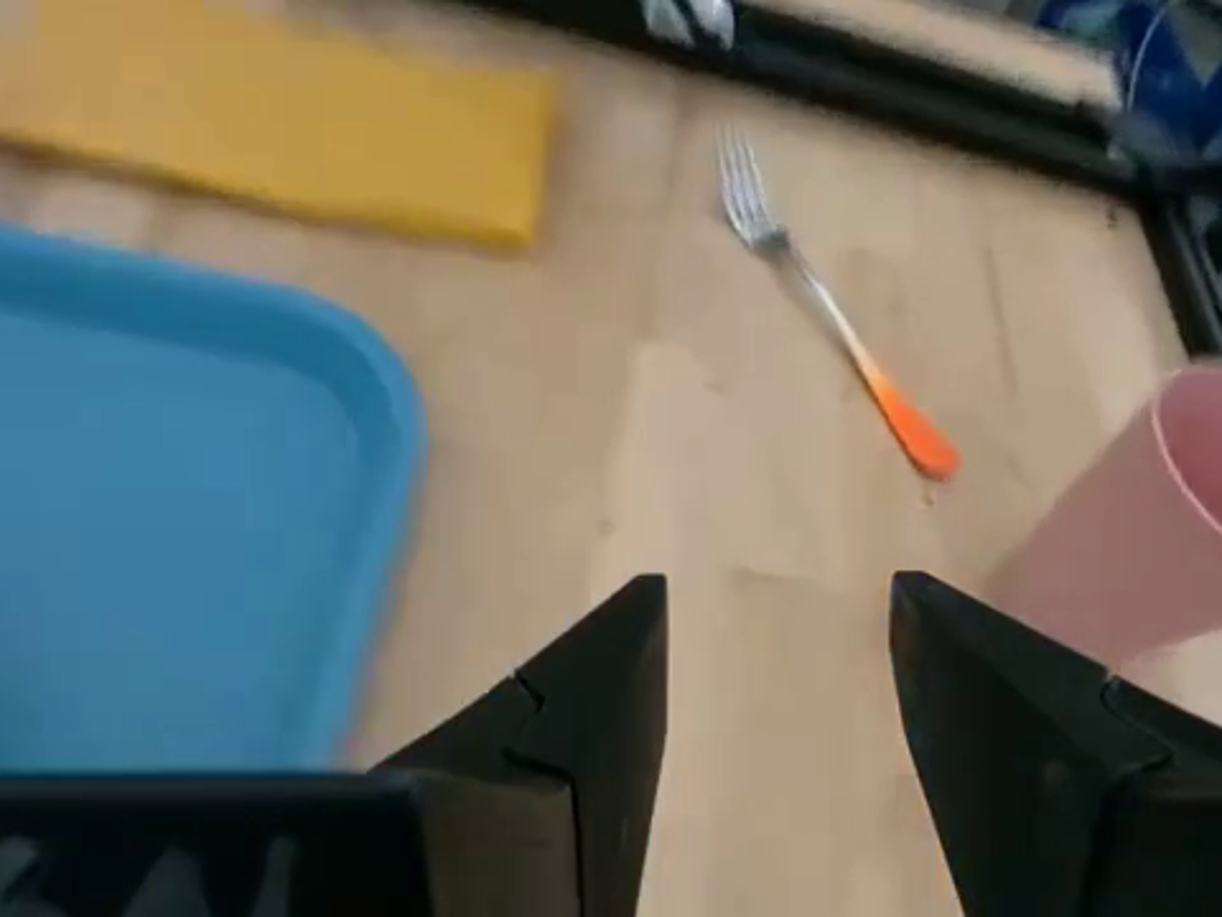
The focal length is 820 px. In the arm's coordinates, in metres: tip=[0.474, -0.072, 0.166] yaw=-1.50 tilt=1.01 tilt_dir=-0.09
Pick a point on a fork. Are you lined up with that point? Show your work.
Fork: pixel (757, 227)
Where the gripper would land if it went straight down: (586, 851)
Gap right in the image: about 0.057 m
Gap up in the image: about 0.282 m
Image right, in the arm's axes = (cos(yaw), sin(yaw)) = (cos(-1.50), sin(-1.50)) = (0.071, -0.997)
Image up, in the arm's axes = (-sin(yaw), cos(yaw)) = (0.997, 0.071)
Move = gap right * image right + gap up * image up = 0.057 * (0.071, -0.997) + 0.282 * (0.997, 0.071) = (0.285, -0.037) m
Target = tip + move = (0.474, -0.072) + (0.285, -0.037) = (0.759, -0.109) m
Distance to move = sqrt(0.285^2 + (-0.037)^2) = 0.287 m
Lined up (within 0.02 m)? 0.287 >= 0.02, so no
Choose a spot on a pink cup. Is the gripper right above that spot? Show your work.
Pink cup: pixel (1146, 536)
Where the gripper would land if it went straight down: (586, 851)
Gap right in the image: about 0.155 m
Gap up in the image: about 0.083 m
Image right, in the arm's axes = (cos(yaw), sin(yaw)) = (cos(-1.50), sin(-1.50)) = (0.071, -0.997)
Image up, in the arm's axes = (-sin(yaw), cos(yaw)) = (0.997, 0.071)
Move = gap right * image right + gap up * image up = 0.155 * (0.071, -0.997) + 0.083 * (0.997, 0.071) = (0.094, -0.149) m
Target = tip + move = (0.474, -0.072) + (0.094, -0.149) = (0.568, -0.221) m
Distance to move = sqrt(0.094^2 + (-0.149)^2) = 0.176 m
Lined up (within 0.02 m)? 0.176 >= 0.02, so no
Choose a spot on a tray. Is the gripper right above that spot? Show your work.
Tray: pixel (151, 424)
Where the gripper would land if it went straight down: (586, 851)
Gap right in the image: about -0.158 m
Gap up in the image: about 0.119 m
Image right, in the arm's axes = (cos(yaw), sin(yaw)) = (cos(-1.50), sin(-1.50)) = (0.071, -0.997)
Image up, in the arm's axes = (-sin(yaw), cos(yaw)) = (0.997, 0.071)
Move = gap right * image right + gap up * image up = -0.158 * (0.071, -0.997) + 0.119 * (0.997, 0.071) = (0.107, 0.166) m
Target = tip + move = (0.474, -0.072) + (0.107, 0.166) = (0.581, 0.094) m
Distance to move = sqrt(0.107^2 + 0.166^2) = 0.197 m
Lined up (within 0.02 m)? 0.197 >= 0.02, so no
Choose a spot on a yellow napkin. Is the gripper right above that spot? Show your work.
Yellow napkin: pixel (238, 103)
Where the gripper would land if it went straight down: (586, 851)
Gap right in the image: about -0.179 m
Gap up in the image: about 0.279 m
Image right, in the arm's axes = (cos(yaw), sin(yaw)) = (cos(-1.50), sin(-1.50)) = (0.071, -0.997)
Image up, in the arm's axes = (-sin(yaw), cos(yaw)) = (0.997, 0.071)
Move = gap right * image right + gap up * image up = -0.179 * (0.071, -0.997) + 0.279 * (0.997, 0.071) = (0.265, 0.198) m
Target = tip + move = (0.474, -0.072) + (0.265, 0.198) = (0.739, 0.126) m
Distance to move = sqrt(0.265^2 + 0.198^2) = 0.331 m
Lined up (within 0.02 m)? 0.331 >= 0.02, so no
